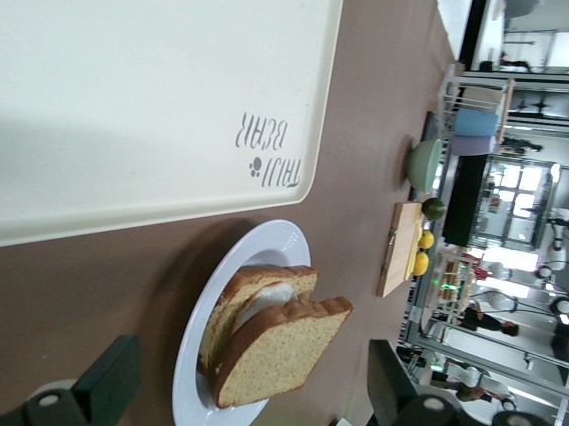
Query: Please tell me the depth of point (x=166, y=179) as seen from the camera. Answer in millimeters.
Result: approx. 269 mm
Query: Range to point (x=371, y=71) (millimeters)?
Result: approx. 580 mm
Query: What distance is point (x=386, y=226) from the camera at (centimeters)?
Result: approx. 87.6 cm
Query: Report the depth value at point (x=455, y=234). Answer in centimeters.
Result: approx. 188.5 cm
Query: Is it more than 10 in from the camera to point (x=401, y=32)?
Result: yes
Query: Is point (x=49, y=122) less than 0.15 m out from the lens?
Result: no
